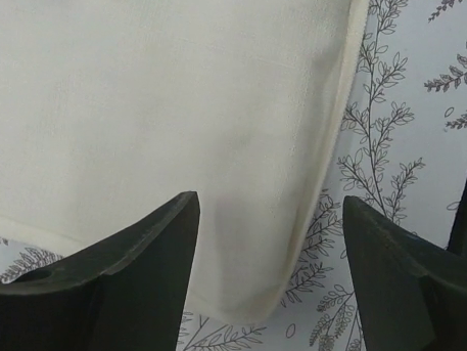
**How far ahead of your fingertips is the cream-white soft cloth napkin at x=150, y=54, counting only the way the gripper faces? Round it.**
0.07 meters

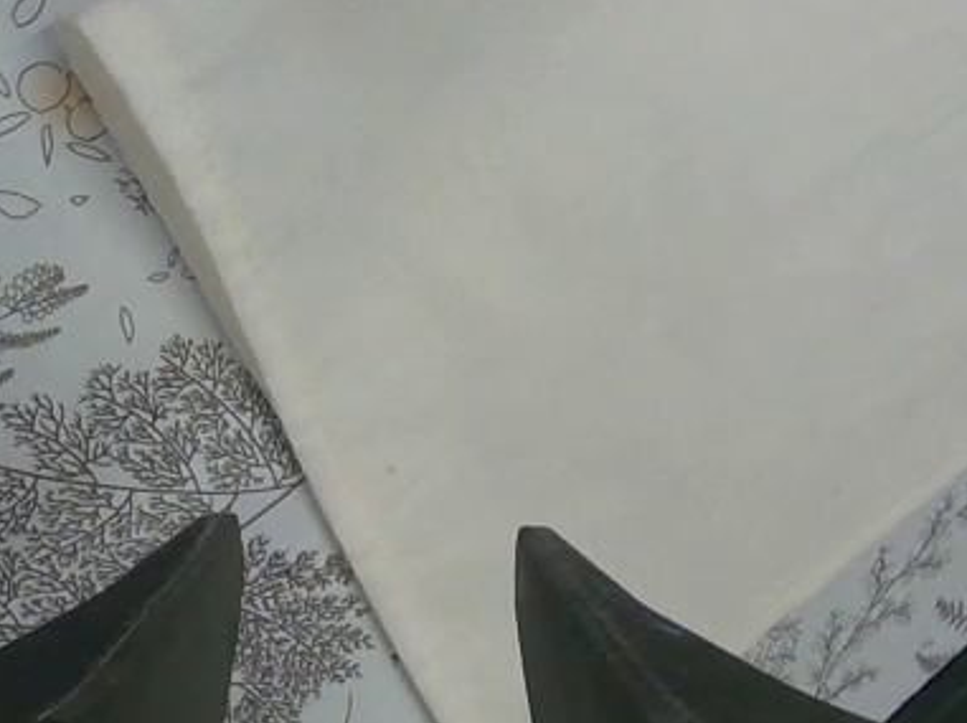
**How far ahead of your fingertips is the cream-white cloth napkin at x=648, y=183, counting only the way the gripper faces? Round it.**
0.12 meters

